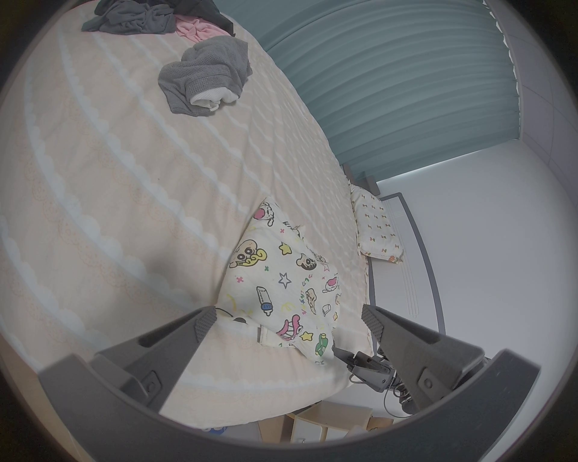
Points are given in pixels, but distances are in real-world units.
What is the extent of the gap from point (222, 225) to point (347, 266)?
1.821 feet

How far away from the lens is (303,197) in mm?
437

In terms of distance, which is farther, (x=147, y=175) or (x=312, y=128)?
(x=312, y=128)

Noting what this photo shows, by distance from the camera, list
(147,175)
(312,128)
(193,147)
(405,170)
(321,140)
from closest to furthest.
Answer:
(147,175) < (193,147) < (312,128) < (321,140) < (405,170)

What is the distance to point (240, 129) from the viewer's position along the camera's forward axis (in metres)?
0.278

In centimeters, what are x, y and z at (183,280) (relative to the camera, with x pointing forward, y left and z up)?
(14.1, 10.9, -5.1)

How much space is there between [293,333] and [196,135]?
0.327 m

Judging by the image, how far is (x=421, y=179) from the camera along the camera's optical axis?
4.048 feet

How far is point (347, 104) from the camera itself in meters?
1.055

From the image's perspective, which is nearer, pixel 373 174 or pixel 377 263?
pixel 377 263

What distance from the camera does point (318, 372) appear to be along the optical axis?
0.279 meters

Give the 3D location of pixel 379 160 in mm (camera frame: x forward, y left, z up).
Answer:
(1422, -975, 757)

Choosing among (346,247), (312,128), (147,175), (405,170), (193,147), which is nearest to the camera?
(147,175)

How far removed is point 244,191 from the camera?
25.2 centimetres

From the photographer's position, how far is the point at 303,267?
0.817 feet

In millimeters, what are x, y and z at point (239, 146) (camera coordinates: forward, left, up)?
(264, 91, 159)

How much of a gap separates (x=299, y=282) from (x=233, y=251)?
114mm

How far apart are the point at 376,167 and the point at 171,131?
185.7 centimetres

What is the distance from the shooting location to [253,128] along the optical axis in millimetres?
316

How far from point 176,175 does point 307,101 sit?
4.727 feet

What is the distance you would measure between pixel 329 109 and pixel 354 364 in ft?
5.308

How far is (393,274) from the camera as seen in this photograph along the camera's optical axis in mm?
953

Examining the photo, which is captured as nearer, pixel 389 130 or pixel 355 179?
pixel 389 130
